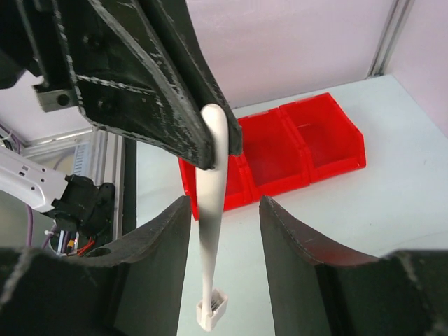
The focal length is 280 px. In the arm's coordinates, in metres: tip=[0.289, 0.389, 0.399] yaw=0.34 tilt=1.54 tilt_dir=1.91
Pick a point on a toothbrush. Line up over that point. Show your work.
Toothbrush: pixel (211, 181)
Where the gripper would land: (225, 200)
Offset right in the image ≈ -0.003 m
Offset up in the image ≈ -0.008 m (measured in the arm's xy plane; from this camera angle, the point appears above the landing spot)
Image right, in the arm's axes = (cos(yaw), sin(yaw)) = (cos(0.34), sin(0.34)) = (0.943, 0.333)
Image up, in the arm's axes = (-sin(yaw), cos(yaw)) = (-0.333, 0.943)
Move = offset right × image right + offset up × image up = -0.003 × (0.943, 0.333) + (-0.008) × (-0.333, 0.943) = (0.000, -0.009) m
New position = tip + move = (0.289, 0.389) + (0.000, -0.009) = (0.289, 0.380) m
Length of the move = √(0.000² + (-0.009)²) = 0.009 m
Lined up to begin with (within 0.02 m)? 0.009 < 0.02, so yes
